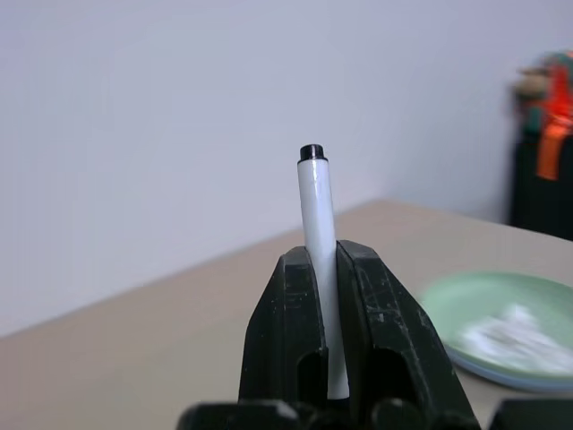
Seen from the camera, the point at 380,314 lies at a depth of 2.6 in.
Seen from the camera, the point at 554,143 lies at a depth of 37.9 in.
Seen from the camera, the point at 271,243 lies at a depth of 24.9 in.
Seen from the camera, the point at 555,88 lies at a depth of 36.3 in.
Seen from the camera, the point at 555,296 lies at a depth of 15.3 in.
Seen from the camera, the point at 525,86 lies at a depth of 38.3 in.
